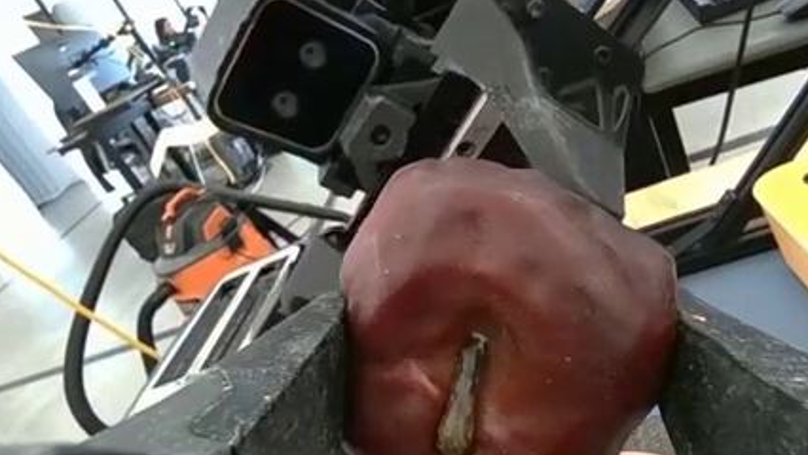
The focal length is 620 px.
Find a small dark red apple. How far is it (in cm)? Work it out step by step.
Position in the image: (511, 294)
Endpoints: (348, 303), (660, 385)
Size in the image = sqrt((660 - 348)^2 + (385 - 303)^2) = 323 px
Actual size ≈ 4.9 cm
Distance = focal length * actual size / size in the image = 620 * 4.9 / 323 = 9.4 cm
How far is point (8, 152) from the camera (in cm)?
488.9
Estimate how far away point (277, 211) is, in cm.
270.6
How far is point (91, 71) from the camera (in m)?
3.767
